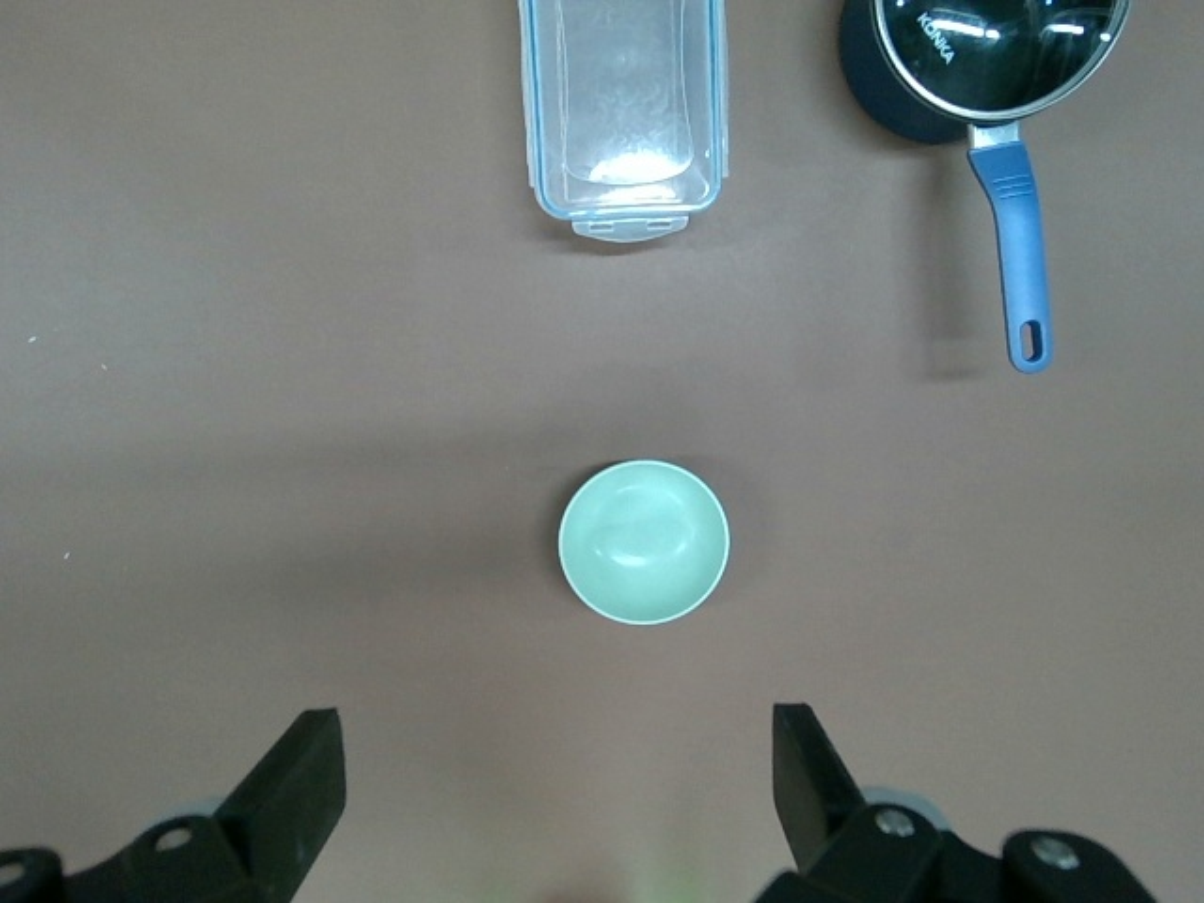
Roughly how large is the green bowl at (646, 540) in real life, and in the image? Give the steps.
Actual span ≈ 13.7 cm
Edges: (559, 542), (728, 542)
Span in the image = 728 - 559 = 169 px
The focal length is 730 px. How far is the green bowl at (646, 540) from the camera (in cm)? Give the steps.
Depth = focal length * actual span / span in the image = 730 * 13.7 / 169 = 59.2 cm
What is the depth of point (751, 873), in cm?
68.1
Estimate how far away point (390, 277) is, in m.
0.585
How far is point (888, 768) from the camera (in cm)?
66.4
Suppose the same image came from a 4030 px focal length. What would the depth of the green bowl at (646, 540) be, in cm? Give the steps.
Depth = focal length * actual span / span in the image = 4030 * 13.7 / 169 = 326.7 cm
